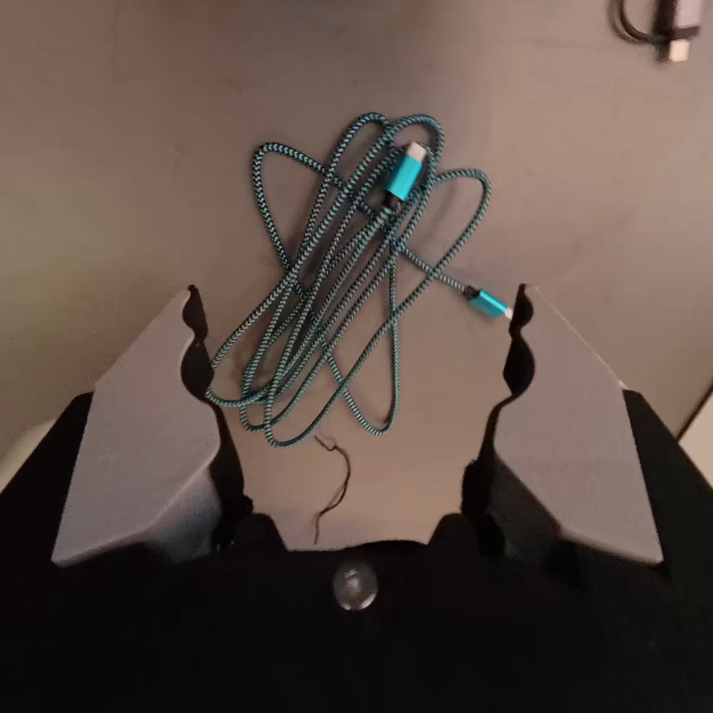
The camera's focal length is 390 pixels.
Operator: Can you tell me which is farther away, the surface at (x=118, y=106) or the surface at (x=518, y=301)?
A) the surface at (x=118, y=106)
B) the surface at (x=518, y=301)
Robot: A
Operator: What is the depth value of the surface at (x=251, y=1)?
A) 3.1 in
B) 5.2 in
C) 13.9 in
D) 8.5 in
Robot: B
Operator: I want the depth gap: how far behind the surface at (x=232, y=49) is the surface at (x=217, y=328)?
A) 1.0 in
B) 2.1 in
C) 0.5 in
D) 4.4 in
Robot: B
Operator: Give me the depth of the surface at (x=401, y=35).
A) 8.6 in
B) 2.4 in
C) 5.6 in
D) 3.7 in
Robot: C
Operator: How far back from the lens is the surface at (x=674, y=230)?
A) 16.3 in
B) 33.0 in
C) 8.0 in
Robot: C
